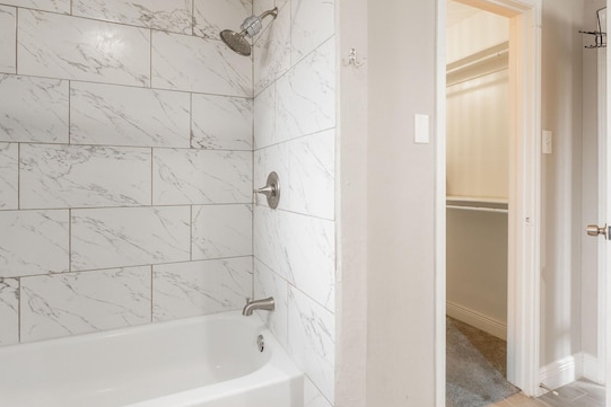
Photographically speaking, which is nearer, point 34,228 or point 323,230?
point 323,230

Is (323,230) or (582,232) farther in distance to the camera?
(582,232)

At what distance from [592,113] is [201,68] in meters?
2.25

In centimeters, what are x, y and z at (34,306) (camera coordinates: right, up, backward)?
(-128, -48, -172)

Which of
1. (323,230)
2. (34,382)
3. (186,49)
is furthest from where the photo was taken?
(186,49)

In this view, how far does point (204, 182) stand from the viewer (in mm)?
2050

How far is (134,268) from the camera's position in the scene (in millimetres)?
1908

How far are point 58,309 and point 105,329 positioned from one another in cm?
24

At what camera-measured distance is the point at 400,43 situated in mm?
1528

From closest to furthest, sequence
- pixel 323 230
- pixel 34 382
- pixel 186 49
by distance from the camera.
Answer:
pixel 323 230 → pixel 34 382 → pixel 186 49

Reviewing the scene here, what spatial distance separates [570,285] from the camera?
2.09m

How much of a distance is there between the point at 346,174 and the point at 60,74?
150 cm

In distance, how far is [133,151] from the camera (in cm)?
189

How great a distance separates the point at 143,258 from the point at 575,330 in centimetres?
252

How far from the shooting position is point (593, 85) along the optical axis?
204cm

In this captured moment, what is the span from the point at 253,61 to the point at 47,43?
993mm

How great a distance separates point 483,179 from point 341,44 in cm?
211

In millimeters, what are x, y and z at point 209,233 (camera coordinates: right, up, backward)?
(-548, -175, -2075)

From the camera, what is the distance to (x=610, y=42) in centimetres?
144

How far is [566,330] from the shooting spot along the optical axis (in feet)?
6.84

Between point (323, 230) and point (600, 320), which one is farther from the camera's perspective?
point (600, 320)

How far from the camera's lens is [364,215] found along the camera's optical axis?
1236 millimetres

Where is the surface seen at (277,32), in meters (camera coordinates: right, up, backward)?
(-0.13, 0.82, -1.74)
